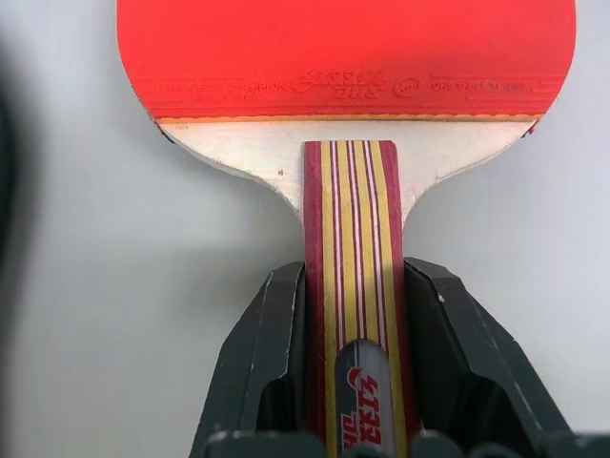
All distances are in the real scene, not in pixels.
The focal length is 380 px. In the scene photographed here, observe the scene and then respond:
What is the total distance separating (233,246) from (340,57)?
6.7cm

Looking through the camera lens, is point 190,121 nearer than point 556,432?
No

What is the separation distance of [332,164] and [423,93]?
37mm

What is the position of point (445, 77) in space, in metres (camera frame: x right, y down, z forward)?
(0.043, -0.044, 0.109)

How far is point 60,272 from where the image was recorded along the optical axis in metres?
0.122

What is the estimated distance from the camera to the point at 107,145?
0.135 meters

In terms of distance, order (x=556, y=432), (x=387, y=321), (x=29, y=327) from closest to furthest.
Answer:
(x=556, y=432) → (x=387, y=321) → (x=29, y=327)

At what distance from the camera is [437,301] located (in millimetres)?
70

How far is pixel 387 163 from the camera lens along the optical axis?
9.8 centimetres

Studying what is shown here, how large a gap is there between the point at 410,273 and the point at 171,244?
0.262 feet

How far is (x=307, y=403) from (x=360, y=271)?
0.098 feet

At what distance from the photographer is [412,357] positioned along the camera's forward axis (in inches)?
3.15

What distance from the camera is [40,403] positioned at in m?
0.111

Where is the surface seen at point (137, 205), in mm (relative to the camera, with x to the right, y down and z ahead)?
(-56, -8, 129)

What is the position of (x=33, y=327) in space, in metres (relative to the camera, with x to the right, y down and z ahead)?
(-0.084, 0.031, 0.117)

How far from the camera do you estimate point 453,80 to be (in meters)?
0.109

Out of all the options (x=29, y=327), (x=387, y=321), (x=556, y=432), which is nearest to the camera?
(x=556, y=432)

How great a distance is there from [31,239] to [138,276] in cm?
3.9

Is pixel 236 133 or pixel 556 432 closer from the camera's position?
pixel 556 432

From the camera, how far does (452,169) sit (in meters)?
0.102

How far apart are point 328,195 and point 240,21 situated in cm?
6.0

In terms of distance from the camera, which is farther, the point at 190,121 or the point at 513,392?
the point at 190,121

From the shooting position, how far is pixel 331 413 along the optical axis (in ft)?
0.250
